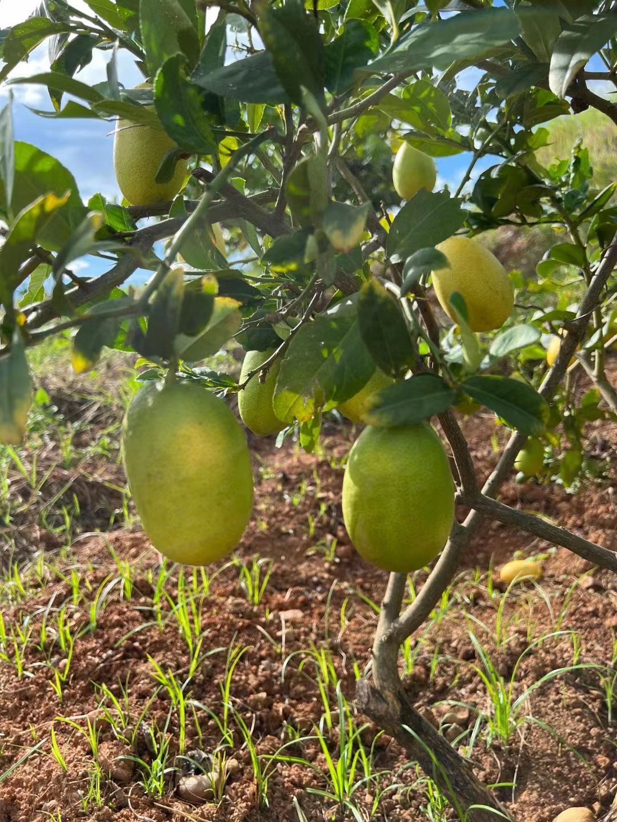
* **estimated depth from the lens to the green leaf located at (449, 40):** 0.554 m
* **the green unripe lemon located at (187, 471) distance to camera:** 0.557 m
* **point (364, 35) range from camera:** 0.593 m
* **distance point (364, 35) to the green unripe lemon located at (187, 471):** 0.250 m
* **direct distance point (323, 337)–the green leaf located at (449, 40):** 0.167 m
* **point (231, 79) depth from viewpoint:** 0.573 m
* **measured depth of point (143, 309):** 0.539 m
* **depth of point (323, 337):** 0.612 m
